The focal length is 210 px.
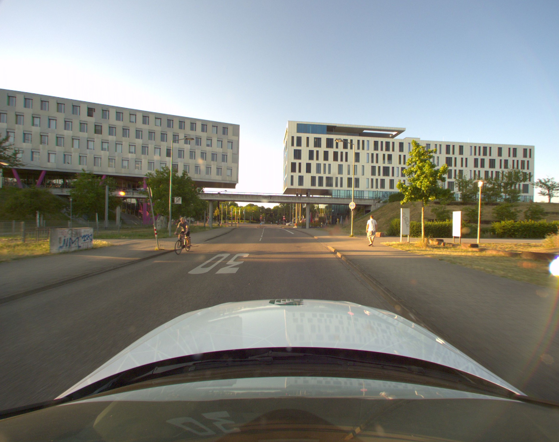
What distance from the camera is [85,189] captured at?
104 feet

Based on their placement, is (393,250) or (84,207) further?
(84,207)

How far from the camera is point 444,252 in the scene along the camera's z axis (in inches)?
353

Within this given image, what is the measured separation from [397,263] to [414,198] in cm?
631

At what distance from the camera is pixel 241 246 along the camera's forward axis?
13.2 meters

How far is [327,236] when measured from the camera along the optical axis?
62.6ft

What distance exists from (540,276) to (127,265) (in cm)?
1217

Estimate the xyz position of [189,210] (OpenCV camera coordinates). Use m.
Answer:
(-10.84, -1.05, 24.17)

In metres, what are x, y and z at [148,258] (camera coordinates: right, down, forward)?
(-5.75, 1.63, 8.89)

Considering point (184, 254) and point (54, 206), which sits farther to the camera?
point (54, 206)

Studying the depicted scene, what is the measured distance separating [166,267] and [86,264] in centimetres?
264

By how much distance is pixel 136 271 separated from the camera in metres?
6.53

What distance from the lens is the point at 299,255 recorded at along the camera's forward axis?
9.29m

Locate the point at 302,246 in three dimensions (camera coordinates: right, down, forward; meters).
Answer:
(1.24, 1.65, 13.29)

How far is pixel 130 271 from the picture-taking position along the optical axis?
21.6ft

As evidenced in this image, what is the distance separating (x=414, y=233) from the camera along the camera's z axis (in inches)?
722

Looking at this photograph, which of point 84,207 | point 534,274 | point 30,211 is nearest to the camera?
point 534,274

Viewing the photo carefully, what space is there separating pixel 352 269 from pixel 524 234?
935 inches

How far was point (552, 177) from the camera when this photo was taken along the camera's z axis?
44.0 meters

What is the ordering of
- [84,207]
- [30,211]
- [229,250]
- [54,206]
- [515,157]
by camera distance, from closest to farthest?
[229,250], [30,211], [54,206], [84,207], [515,157]

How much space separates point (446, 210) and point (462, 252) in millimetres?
21269

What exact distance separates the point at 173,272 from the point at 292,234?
59.9 ft

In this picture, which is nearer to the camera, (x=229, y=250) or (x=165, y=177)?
(x=229, y=250)
